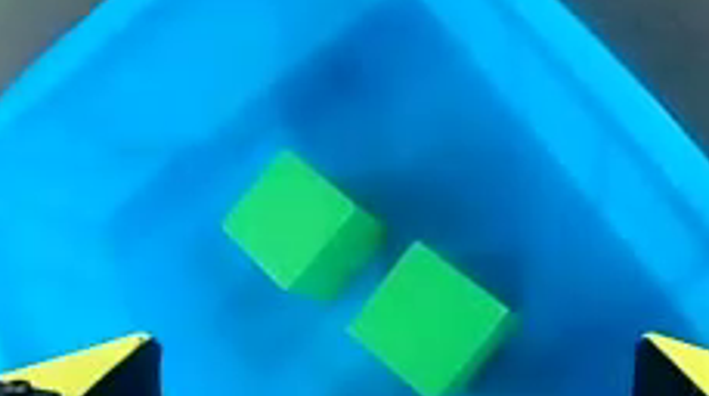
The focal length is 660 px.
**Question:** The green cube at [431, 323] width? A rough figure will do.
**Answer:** 31 mm

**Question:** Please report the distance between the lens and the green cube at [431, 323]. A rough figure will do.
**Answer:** 153 mm

